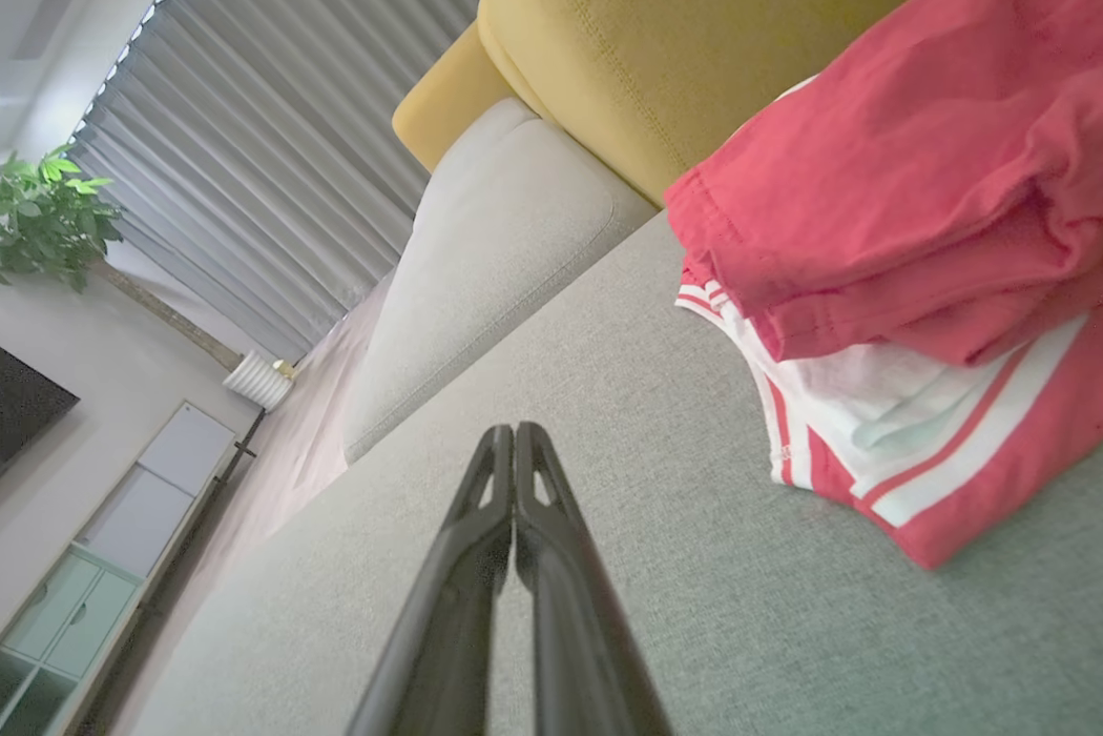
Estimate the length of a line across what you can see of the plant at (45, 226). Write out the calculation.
True size ≈ 65.3 cm
Edges: (34, 163), (56, 280)
Size in pixels = sqrt((56 - 34)^2 + (280 - 163)^2) = 119 px
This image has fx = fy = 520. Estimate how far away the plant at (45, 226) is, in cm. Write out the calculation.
Depth = focal length * true size / size in pixels = 520 * 65.3 / 119 = 285.3 cm
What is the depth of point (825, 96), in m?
0.186
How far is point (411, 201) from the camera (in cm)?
366.9
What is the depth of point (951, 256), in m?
0.141
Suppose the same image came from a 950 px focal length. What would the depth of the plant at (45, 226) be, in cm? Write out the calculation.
Depth = focal length * true size / size in pixels = 950 * 65.3 / 119 = 521.3 cm
